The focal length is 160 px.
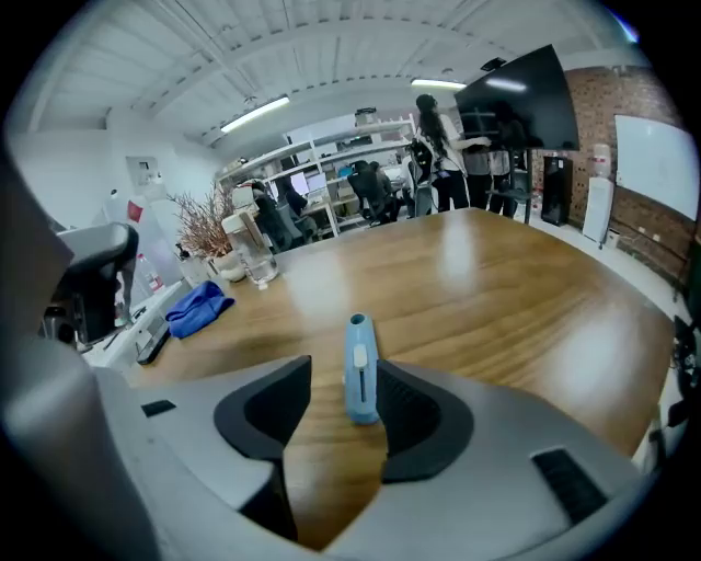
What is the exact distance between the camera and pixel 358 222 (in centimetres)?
298.7

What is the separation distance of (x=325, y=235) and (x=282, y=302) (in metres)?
2.21

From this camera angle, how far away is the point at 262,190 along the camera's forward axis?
1310 mm

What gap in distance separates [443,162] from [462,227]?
108.9 cm

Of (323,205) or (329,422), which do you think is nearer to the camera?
(329,422)

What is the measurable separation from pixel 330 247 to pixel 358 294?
0.24 metres

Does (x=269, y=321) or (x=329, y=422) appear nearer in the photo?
(x=329, y=422)

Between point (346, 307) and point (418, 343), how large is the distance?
0.332 ft

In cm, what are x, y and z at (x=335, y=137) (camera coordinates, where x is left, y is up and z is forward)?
(25.1, 236.9, 223.5)

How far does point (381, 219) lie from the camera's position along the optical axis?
2.33 meters

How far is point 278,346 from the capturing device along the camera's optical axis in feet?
0.60

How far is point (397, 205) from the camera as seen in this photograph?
7.163 feet

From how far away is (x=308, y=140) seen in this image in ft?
6.89

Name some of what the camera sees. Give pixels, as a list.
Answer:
- utility knife (360, 373)

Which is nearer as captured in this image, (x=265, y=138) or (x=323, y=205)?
(x=323, y=205)

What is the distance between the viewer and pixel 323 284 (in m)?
0.28

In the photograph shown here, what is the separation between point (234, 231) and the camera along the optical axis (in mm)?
276

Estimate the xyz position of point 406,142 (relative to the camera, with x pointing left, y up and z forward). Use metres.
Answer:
(-0.983, 2.422, 2.339)
